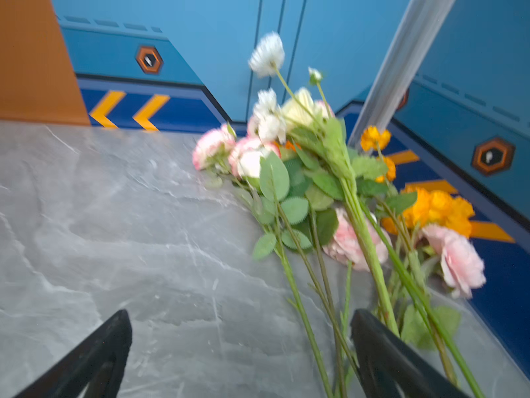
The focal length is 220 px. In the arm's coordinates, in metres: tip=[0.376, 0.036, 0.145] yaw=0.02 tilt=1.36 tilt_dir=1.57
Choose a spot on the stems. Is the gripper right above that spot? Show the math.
Stems: pixel (326, 192)
Where the gripper would land: (222, 393)
Error right in the picture ≈ 0.119 m
Error up in the picture ≈ 0.177 m
Picture right, in the arm's axes = (cos(yaw), sin(yaw)) = (cos(0.02), sin(0.02)) = (1.000, 0.020)
Picture up, in the arm's axes = (-sin(yaw), cos(yaw)) = (-0.020, 1.000)
Move = error right × picture right + error up × picture up = 0.119 × (1.000, 0.020) + 0.177 × (-0.020, 1.000) = (0.115, 0.179) m
New position = tip + move = (0.376, 0.036) + (0.115, 0.179) = (0.491, 0.215) m
Length of the move = √(0.115² + 0.179²) = 0.213 m
Lined up (within 0.02 m)? 0.213 ≥ 0.02, so no
